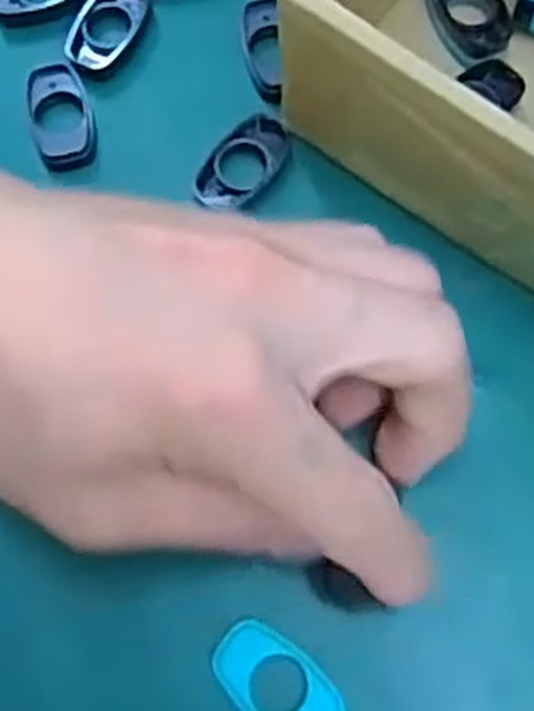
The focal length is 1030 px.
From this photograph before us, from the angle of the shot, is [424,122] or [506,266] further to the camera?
[506,266]

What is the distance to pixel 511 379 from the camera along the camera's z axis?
0.276m

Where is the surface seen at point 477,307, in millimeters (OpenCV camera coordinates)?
(57, -13, 279)

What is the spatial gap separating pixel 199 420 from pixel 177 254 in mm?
34

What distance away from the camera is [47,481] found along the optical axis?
0.697 ft

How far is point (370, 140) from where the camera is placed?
265 mm

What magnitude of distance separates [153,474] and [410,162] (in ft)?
0.342

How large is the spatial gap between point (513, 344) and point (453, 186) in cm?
5.1

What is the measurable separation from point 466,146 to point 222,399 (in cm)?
8.3

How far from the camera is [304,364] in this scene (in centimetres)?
21.4

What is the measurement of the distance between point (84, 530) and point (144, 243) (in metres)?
0.060

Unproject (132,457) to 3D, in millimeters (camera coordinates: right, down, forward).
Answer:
(-26, 19, 205)

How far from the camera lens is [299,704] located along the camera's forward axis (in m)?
0.248

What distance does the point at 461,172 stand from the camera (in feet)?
0.795

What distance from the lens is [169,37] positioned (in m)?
0.309

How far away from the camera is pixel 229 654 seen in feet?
0.826

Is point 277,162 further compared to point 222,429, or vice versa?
point 277,162

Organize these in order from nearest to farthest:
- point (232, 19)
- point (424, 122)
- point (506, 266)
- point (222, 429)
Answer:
point (222, 429)
point (424, 122)
point (506, 266)
point (232, 19)

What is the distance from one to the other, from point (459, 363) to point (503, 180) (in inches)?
1.71

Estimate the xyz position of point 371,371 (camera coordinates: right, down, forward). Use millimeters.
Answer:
(22, 3, 220)

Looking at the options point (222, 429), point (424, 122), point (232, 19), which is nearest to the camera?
point (222, 429)

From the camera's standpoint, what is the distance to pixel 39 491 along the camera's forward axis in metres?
0.214
